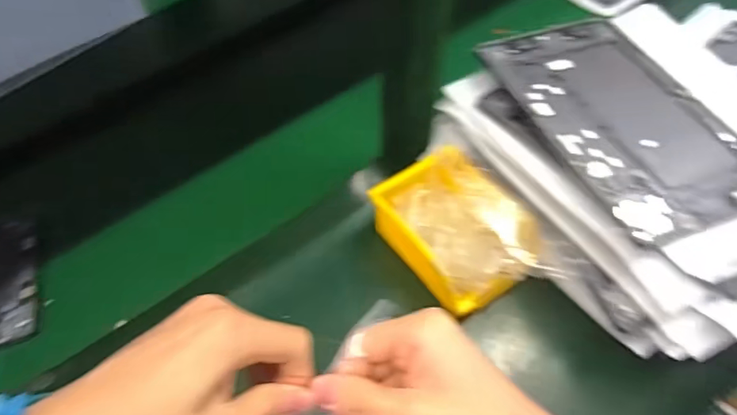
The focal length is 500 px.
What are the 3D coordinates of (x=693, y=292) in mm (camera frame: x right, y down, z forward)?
(246, 65, 411)

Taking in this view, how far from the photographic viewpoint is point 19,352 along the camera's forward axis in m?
0.469

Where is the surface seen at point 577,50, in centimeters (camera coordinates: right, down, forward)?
(21.2, -16.2, 54.4)

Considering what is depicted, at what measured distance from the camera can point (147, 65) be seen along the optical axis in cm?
66.9

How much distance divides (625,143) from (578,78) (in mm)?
87

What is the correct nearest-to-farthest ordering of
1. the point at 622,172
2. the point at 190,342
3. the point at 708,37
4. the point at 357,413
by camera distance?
the point at 190,342
the point at 357,413
the point at 622,172
the point at 708,37

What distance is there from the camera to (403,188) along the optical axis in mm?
502

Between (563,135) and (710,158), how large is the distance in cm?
12.7

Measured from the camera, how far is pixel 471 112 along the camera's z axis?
0.515 meters

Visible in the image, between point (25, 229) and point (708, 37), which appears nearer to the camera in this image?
point (25, 229)

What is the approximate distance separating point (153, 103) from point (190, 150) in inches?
3.60

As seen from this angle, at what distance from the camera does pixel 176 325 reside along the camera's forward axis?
244 millimetres

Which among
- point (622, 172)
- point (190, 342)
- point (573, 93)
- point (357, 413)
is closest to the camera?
point (190, 342)

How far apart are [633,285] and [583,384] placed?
0.430 ft

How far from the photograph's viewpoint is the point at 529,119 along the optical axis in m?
0.481

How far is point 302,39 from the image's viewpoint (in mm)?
890

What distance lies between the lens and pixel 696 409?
17.90 inches

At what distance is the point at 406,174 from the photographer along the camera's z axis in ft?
1.649

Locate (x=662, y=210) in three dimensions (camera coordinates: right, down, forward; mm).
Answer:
(237, 2, 437)

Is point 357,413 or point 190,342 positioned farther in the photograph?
point 357,413

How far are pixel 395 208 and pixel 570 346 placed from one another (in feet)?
0.721

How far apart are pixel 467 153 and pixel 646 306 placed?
0.212 meters
